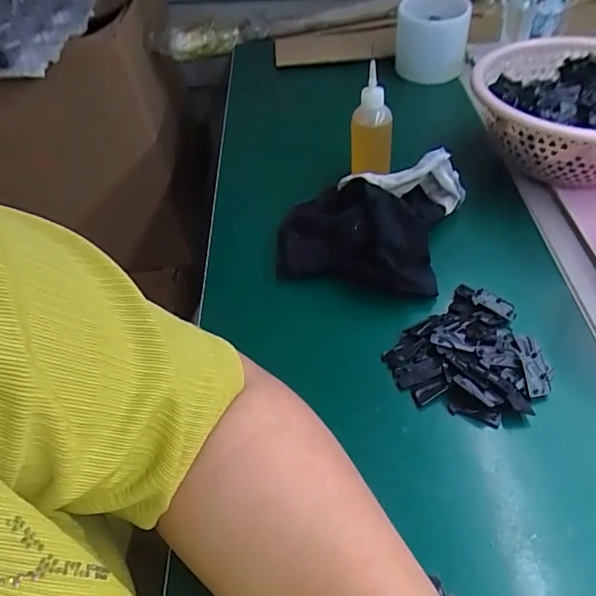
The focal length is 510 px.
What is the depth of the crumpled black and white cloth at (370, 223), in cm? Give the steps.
Opposite edges: (285, 216), (450, 214)
Physical span ≈ 14.0 cm
Apparent span = √((450 - 285)² + (216 - 214)²) = 165 px
Depth = focal length × physical span / apparent span = 510 × 14.0 / 165 = 43.3 cm
